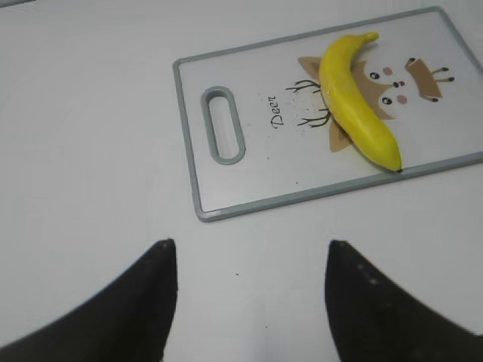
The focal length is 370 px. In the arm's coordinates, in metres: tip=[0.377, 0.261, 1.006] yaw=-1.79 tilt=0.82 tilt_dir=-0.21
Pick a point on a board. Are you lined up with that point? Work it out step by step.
Board: at (227, 185)
Spot straight below the gripper: (250, 325)
Gap right in the image ≈ -0.024 m
Gap up in the image ≈ 0.140 m
Image right, in the arm's axes = (cos(yaw), sin(yaw)) = (cos(-1.79), sin(-1.79)) = (-0.217, -0.976)
Image up, in the arm's axes = (-sin(yaw), cos(yaw)) = (0.976, -0.217)
Move = gap right × image right + gap up × image up = -0.024 × (-0.217, -0.976) + 0.140 × (0.976, -0.217) = (0.142, -0.007) m
Goal = tip + move = (0.377, 0.261) + (0.142, -0.007) = (0.519, 0.254) m
Length of the move = √(0.142² + (-0.007)²) = 0.142 m
Lined up (within 0.02 m)? 0.142 ≥ 0.02, so no
